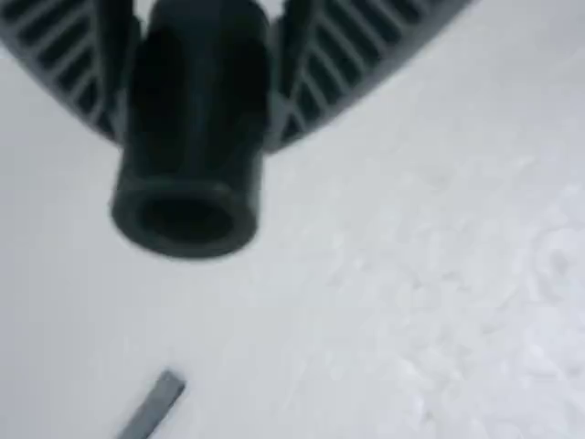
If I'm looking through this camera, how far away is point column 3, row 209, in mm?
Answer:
221 mm
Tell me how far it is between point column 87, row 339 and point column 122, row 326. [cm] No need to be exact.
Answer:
2 cm
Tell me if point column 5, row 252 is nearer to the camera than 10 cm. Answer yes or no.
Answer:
no
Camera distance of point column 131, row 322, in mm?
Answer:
243 mm
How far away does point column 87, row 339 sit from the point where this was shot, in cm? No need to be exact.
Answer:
24 cm
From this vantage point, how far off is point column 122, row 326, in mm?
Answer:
243 mm
